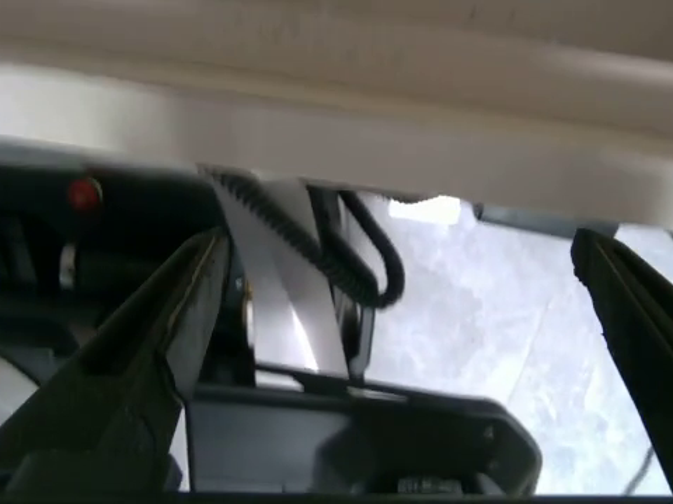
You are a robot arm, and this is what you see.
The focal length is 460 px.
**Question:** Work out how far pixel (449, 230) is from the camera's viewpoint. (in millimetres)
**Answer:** 708 millimetres

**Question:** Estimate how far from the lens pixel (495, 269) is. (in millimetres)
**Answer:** 733 millimetres

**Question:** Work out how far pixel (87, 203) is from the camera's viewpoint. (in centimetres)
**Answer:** 46.1 centimetres

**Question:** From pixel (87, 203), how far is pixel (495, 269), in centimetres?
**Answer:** 57.5 centimetres

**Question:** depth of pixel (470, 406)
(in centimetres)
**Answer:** 28.1 centimetres

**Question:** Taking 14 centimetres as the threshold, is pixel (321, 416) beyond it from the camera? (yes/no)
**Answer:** yes

